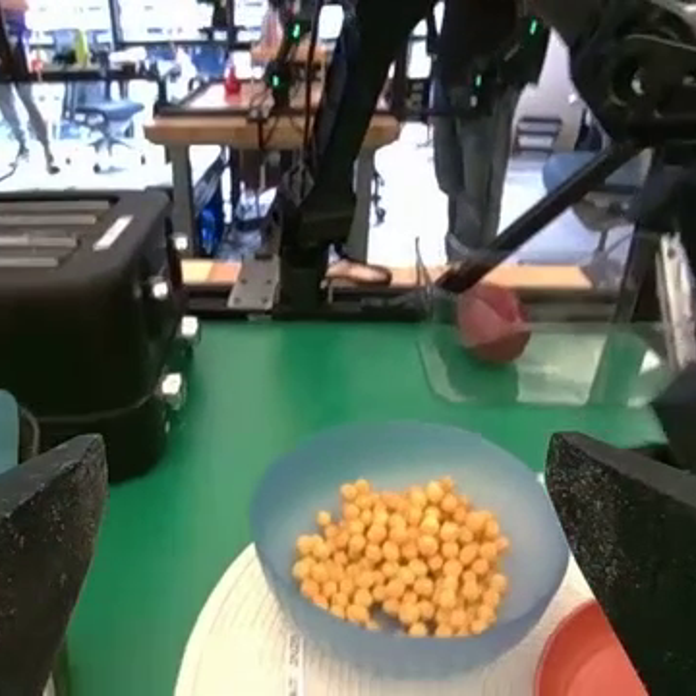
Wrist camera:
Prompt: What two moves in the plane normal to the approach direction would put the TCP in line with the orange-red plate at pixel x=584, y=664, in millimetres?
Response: 151 mm to the right, then 204 mm down

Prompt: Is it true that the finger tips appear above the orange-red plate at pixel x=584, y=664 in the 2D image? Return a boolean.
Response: true

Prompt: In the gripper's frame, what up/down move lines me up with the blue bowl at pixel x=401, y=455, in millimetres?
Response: 156 mm down

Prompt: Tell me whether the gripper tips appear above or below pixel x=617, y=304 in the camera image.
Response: below

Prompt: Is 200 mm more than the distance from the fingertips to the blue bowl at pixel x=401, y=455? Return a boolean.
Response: false

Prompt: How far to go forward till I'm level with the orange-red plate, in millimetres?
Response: 150 mm

